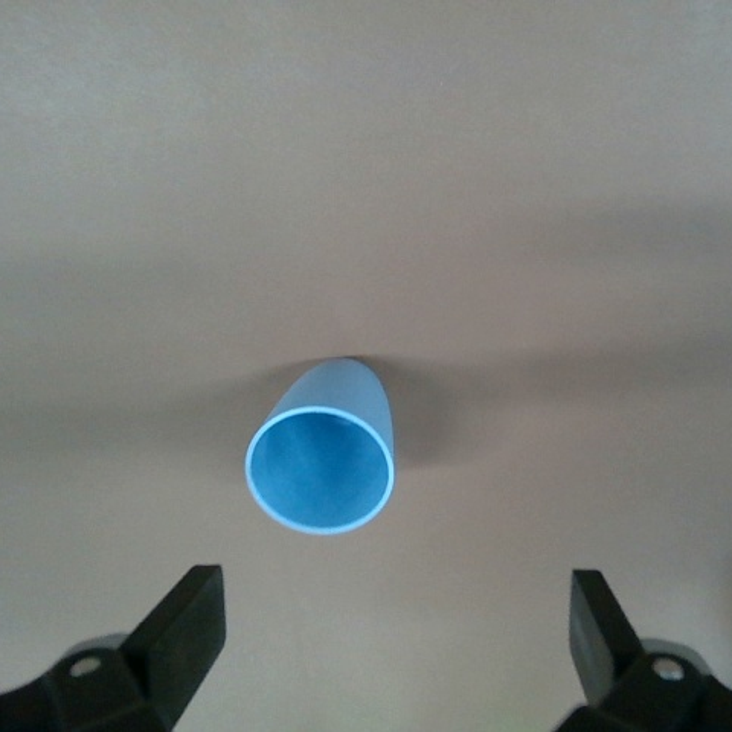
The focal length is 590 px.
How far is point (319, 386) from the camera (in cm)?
33.2
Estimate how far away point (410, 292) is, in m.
0.383
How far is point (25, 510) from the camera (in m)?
0.435
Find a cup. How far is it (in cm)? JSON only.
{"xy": [321, 453], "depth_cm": 38.3}
